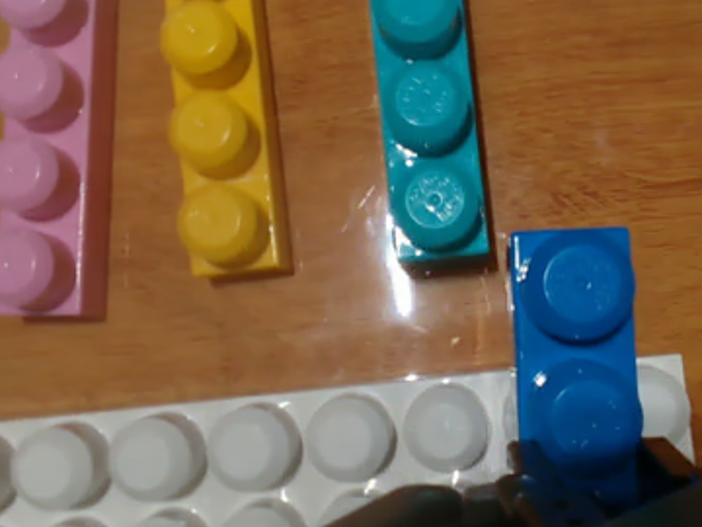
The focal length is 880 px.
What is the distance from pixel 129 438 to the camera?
291mm

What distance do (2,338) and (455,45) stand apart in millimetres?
197

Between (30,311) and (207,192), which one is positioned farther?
(30,311)

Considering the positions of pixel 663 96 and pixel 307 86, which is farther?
pixel 307 86

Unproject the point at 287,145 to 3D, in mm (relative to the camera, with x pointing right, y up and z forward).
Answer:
(-23, 44, 334)

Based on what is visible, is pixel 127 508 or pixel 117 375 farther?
pixel 117 375

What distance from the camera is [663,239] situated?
1.016ft

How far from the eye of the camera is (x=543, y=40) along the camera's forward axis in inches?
12.76

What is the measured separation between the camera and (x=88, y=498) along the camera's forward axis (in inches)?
11.98

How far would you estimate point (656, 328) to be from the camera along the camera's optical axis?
30.7cm

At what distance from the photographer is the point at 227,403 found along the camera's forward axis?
30.3cm

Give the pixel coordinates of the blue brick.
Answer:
(576, 358)

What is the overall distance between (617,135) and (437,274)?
0.083 meters

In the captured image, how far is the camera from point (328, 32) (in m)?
0.336

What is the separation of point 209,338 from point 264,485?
66 mm

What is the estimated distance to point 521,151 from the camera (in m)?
0.321

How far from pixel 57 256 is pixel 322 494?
12.0cm

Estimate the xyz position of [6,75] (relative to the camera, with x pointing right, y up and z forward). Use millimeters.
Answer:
(-115, 63, 312)
